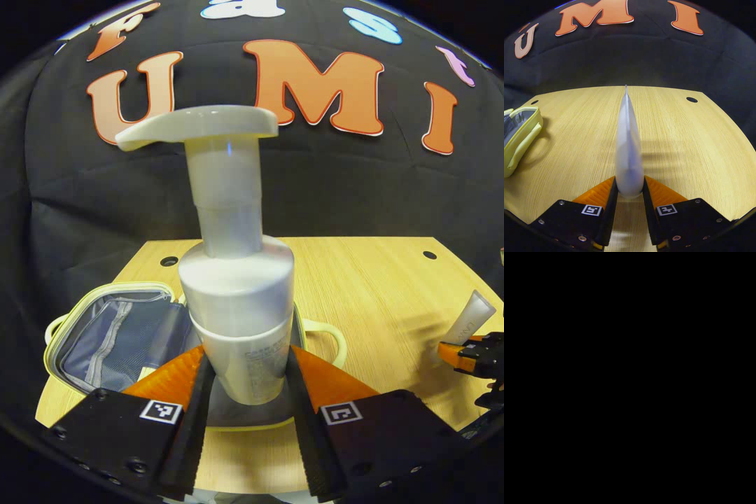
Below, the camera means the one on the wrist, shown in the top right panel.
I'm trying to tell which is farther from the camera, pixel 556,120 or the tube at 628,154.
Pixel 556,120.
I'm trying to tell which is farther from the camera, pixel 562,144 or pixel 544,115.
Pixel 544,115.
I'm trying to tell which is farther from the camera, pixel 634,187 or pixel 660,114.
Pixel 660,114.
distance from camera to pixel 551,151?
0.219 m.
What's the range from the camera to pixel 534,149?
0.216 m.
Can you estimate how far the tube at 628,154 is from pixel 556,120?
0.335 m.
